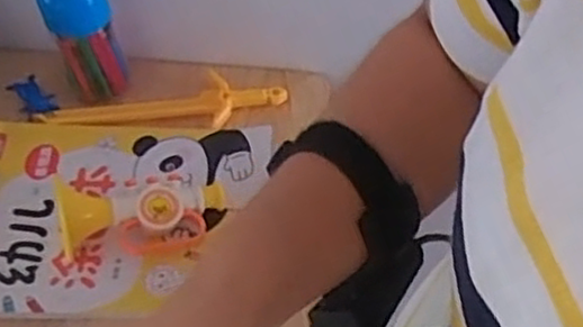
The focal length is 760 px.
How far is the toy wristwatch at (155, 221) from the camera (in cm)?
62.2
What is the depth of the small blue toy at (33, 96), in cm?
70.4
